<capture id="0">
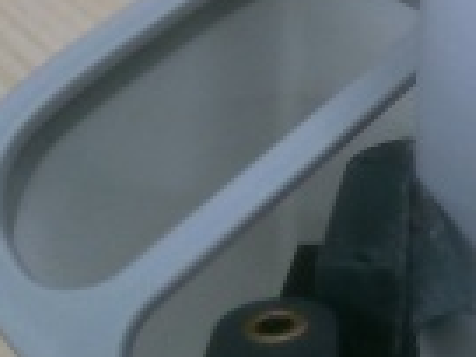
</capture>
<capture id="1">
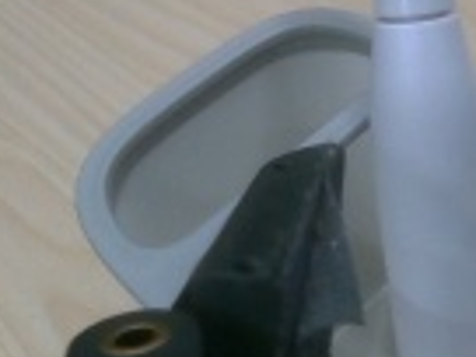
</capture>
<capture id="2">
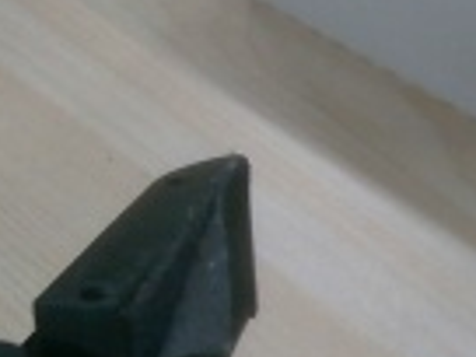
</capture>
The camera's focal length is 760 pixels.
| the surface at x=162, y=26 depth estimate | 28 cm |
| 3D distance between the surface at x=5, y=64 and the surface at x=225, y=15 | 8 cm |
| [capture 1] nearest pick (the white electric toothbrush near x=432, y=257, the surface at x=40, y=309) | The white electric toothbrush near x=432, y=257 |
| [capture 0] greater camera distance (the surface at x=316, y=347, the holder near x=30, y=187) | The holder near x=30, y=187 |
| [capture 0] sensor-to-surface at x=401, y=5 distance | 12 cm |
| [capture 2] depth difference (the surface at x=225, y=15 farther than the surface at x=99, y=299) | 20 cm |
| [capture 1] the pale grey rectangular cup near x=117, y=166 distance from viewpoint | 16 cm |
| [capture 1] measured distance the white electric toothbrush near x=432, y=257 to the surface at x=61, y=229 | 18 cm |
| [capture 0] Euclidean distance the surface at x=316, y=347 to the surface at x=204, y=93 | 7 cm |
